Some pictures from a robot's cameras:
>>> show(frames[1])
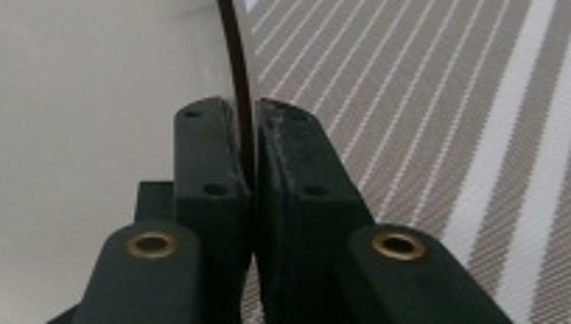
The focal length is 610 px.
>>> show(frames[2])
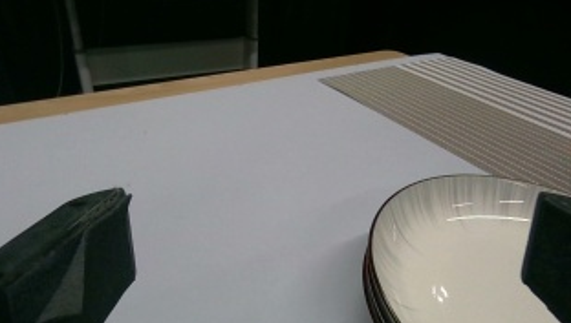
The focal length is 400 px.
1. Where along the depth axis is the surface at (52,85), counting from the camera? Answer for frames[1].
14.9 centimeters, roughly.
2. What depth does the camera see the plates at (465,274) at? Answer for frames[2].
Maybe 23.5 centimeters.
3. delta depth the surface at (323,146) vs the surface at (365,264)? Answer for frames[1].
Just about 2.3 centimeters.
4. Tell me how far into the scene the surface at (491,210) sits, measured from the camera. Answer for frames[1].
24.6 centimeters from the camera.
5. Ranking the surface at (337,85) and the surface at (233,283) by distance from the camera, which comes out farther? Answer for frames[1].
It would be the surface at (337,85).
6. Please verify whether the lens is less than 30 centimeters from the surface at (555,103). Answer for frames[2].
No
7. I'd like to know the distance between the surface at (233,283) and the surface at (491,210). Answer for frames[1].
Around 18.5 centimeters, point to point.
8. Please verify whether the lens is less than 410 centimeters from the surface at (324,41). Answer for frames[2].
Yes
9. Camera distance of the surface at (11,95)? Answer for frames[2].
The camera is 143.1 centimeters from the surface at (11,95).
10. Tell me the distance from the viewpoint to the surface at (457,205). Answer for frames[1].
Roughly 24.9 centimeters.
